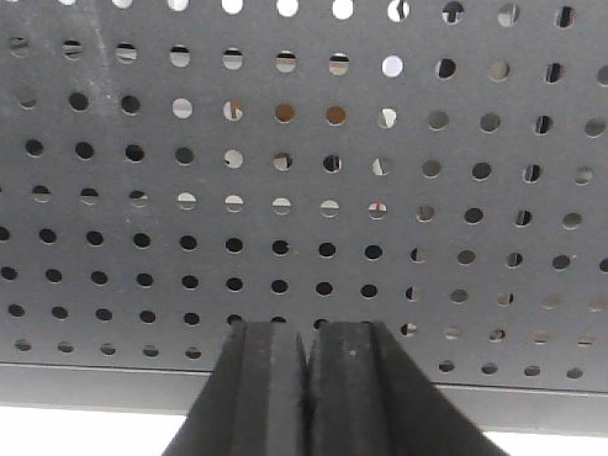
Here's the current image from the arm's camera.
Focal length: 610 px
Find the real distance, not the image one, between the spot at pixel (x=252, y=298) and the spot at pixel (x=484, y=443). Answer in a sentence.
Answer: The spot at pixel (x=252, y=298) and the spot at pixel (x=484, y=443) are 6 inches apart.
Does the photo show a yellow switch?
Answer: Nope
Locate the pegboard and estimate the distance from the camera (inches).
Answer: (x=470, y=78), 7 inches
